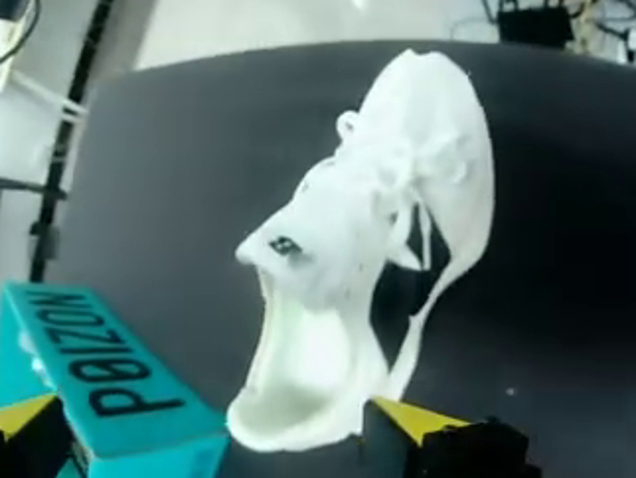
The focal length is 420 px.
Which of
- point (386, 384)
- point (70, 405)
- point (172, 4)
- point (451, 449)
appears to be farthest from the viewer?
point (172, 4)

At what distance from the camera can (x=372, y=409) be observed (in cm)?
10.3

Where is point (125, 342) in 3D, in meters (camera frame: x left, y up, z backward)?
(0.245, -0.137, -0.488)

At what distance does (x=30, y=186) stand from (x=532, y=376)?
308.3 centimetres

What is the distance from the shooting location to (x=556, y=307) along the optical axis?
24.6 centimetres

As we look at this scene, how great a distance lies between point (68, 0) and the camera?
233.8 centimetres

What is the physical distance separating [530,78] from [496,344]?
0.628 ft

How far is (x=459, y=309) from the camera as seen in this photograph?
11.32 inches

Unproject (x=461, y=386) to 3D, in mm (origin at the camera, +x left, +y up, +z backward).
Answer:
(-108, -103, -277)

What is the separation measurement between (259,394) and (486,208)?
19.5 centimetres

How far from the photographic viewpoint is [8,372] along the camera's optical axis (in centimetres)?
53.5

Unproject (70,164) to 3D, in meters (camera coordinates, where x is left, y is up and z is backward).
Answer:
(1.774, 0.558, -2.615)

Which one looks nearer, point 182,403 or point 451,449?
point 451,449

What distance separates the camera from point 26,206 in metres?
2.49

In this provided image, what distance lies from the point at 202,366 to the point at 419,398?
251 mm

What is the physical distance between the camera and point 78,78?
259.5cm

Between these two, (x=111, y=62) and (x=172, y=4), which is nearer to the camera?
(x=172, y=4)

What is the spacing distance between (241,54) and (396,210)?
32.2 centimetres

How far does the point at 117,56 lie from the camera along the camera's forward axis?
238.6 centimetres

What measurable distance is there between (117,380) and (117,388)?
0.62 inches

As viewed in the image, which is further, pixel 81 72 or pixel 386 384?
pixel 81 72

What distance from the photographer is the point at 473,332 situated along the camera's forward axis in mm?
279

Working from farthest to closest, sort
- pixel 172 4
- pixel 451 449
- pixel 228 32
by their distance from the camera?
pixel 172 4 → pixel 228 32 → pixel 451 449
